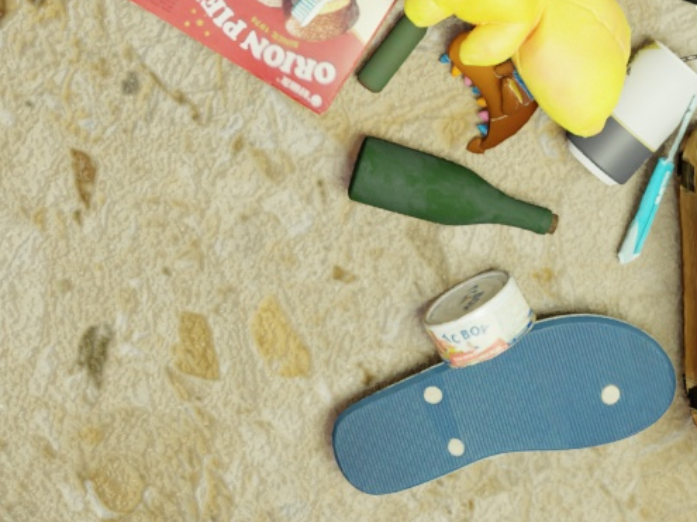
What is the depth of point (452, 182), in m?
1.035
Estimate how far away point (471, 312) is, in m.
1.045
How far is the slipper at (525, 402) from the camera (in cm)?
109.7
